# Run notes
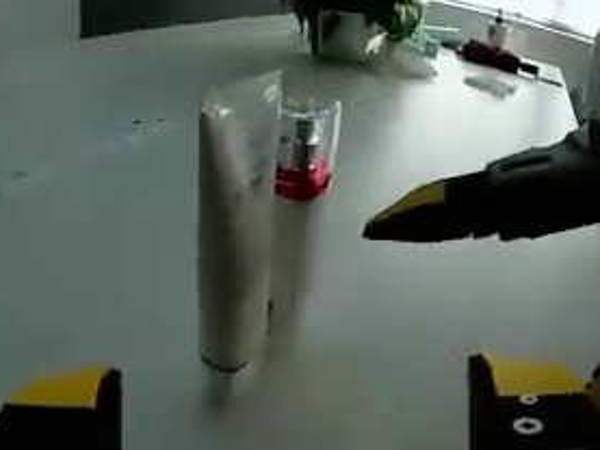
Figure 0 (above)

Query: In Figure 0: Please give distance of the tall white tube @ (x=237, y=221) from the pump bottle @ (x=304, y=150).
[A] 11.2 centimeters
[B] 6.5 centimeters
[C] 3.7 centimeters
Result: [B]
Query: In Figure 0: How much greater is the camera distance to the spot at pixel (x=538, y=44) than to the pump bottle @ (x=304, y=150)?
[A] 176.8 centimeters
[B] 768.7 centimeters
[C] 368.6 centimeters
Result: [A]
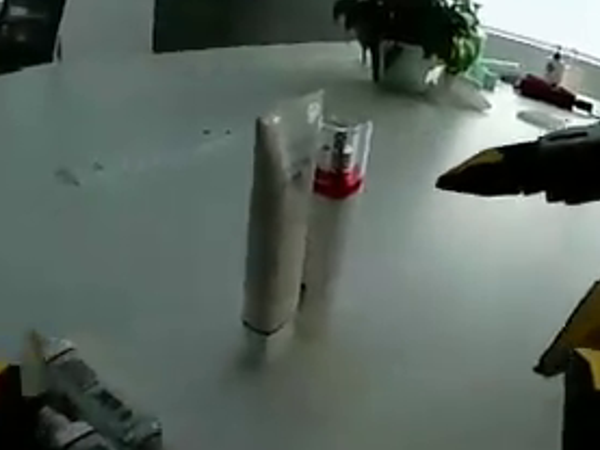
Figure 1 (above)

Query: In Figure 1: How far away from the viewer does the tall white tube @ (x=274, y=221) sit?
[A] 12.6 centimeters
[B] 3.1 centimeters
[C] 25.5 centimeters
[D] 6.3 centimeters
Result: [C]
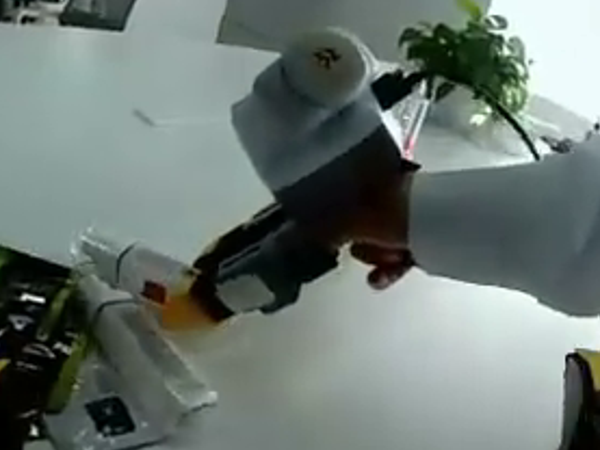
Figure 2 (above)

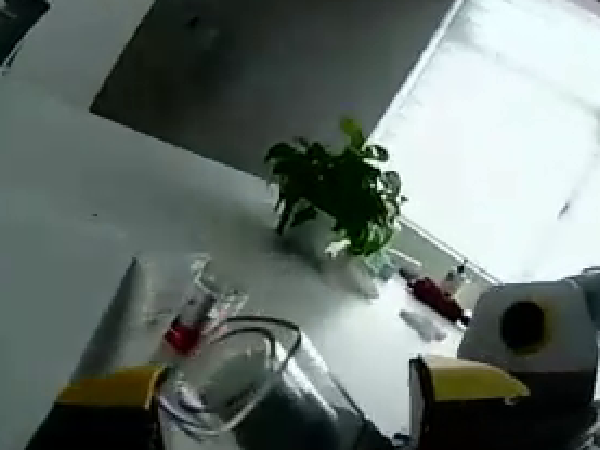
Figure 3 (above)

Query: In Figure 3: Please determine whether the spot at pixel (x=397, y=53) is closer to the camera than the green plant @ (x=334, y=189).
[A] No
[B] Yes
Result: [A]
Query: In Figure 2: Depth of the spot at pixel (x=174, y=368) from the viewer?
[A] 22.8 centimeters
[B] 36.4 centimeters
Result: [A]
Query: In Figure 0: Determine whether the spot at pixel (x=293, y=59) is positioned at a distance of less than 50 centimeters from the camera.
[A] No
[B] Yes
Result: [A]
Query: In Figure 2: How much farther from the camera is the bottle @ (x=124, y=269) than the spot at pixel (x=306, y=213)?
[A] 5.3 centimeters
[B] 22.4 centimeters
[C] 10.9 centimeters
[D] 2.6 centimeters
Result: [A]
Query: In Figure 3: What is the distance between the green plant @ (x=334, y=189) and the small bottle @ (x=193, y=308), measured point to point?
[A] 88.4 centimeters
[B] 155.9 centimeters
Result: [A]
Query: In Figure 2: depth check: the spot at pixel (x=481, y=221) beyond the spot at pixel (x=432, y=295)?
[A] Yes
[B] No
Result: [B]
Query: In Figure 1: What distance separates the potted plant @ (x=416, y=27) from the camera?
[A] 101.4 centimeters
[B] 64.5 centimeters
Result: [A]
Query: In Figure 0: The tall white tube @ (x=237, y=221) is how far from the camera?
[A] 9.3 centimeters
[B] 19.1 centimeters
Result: [B]
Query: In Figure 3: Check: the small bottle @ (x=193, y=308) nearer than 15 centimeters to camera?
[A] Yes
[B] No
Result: [B]
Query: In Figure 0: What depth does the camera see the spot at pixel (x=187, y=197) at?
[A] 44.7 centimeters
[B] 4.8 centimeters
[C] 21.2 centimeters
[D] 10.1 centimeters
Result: [A]
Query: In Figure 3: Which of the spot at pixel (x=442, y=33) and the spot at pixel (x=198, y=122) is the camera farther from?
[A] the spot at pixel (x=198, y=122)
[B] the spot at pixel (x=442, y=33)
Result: [A]
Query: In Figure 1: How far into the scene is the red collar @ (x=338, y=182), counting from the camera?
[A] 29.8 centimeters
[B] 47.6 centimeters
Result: [A]
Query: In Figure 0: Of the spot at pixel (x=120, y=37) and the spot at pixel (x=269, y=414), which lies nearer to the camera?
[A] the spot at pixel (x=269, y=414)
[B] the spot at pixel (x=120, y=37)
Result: [A]
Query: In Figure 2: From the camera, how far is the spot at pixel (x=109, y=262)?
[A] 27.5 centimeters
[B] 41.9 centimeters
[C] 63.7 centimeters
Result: [A]
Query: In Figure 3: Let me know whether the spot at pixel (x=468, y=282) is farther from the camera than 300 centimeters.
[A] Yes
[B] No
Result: [B]
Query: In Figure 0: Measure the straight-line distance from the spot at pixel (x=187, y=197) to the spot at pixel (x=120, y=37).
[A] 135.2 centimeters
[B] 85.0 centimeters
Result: [B]
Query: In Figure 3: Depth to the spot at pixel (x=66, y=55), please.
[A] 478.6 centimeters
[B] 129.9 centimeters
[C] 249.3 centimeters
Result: [C]
